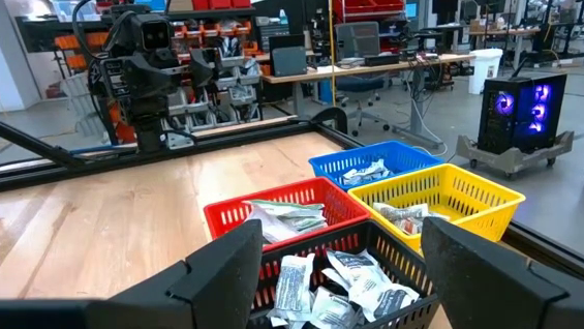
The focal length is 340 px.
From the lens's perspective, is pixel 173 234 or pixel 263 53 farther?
pixel 263 53

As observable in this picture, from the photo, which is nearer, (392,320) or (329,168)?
(392,320)

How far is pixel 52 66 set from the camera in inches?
186.33

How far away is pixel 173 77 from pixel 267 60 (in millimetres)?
2056

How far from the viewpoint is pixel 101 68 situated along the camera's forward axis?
492 mm

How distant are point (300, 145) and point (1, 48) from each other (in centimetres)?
538.1

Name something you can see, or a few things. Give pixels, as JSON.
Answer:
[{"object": "black tray", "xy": [333, 287]}]

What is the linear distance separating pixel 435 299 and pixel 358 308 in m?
0.06

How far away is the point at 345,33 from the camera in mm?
3477

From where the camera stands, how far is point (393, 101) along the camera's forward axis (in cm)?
429.5

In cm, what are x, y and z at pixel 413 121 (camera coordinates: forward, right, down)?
(306.5, 113.1, -39.4)

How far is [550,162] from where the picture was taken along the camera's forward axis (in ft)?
7.56

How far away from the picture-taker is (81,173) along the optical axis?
26.57 inches

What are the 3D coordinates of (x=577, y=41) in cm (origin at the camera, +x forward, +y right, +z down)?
(465.1, 410.5, -176.3)

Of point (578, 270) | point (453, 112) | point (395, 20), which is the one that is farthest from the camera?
point (395, 20)

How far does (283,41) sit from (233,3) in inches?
15.68

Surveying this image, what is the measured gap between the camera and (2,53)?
4.42 metres

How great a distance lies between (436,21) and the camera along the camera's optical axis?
471.8 cm
